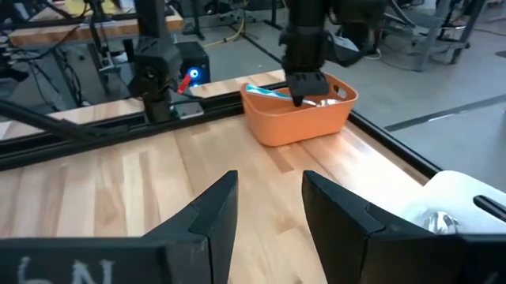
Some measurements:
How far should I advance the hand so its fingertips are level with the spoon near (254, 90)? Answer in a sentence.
The along-axis distance from the fingertips to the spoon near (254, 90) works out to 42.0cm.
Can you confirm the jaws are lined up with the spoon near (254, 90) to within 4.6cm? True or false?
true
